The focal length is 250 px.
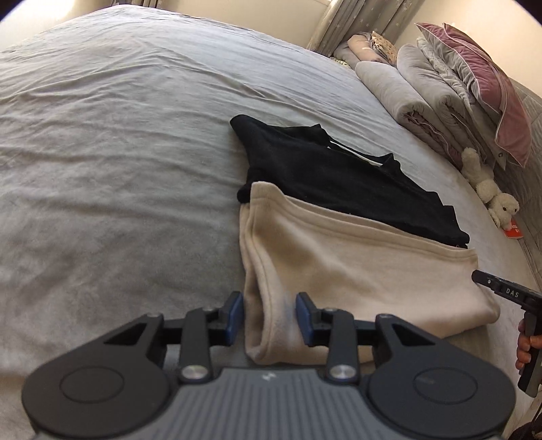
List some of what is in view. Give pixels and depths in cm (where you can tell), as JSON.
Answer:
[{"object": "folded black garment", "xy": [338, 182], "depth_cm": 27.9}, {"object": "beige garment", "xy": [356, 264], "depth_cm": 20.8}, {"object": "grey bed", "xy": [118, 169], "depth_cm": 18.5}, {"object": "pink pillow", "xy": [491, 84]}]

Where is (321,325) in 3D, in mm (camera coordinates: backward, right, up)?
(-101, 22, -37)

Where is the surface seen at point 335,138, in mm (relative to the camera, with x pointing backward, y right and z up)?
(-394, 112, 169)

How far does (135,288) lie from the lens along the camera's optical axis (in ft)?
0.45

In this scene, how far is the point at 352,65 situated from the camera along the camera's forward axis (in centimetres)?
156.4

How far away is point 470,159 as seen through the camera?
0.65 metres

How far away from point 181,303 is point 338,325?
0.10 meters

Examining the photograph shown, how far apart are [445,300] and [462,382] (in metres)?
0.23

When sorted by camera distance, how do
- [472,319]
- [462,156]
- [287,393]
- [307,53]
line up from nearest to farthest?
1. [287,393]
2. [472,319]
3. [462,156]
4. [307,53]

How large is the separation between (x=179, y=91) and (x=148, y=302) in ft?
1.02

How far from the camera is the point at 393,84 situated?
751mm

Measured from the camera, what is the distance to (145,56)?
360mm

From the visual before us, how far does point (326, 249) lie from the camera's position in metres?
0.20

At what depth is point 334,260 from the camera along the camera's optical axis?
195 millimetres

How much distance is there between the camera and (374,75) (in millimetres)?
866

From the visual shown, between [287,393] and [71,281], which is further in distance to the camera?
[71,281]

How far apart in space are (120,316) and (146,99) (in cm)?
28.1

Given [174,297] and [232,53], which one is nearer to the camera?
[174,297]
